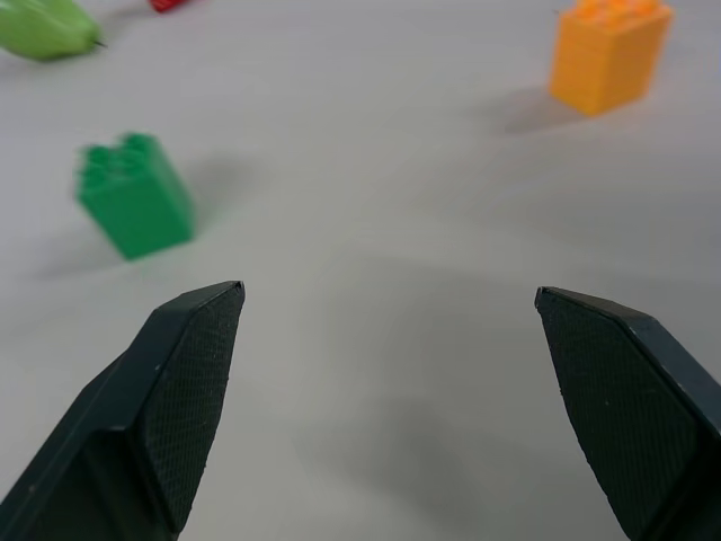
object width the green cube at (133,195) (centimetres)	4.3
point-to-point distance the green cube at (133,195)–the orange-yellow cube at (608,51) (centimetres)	22.8
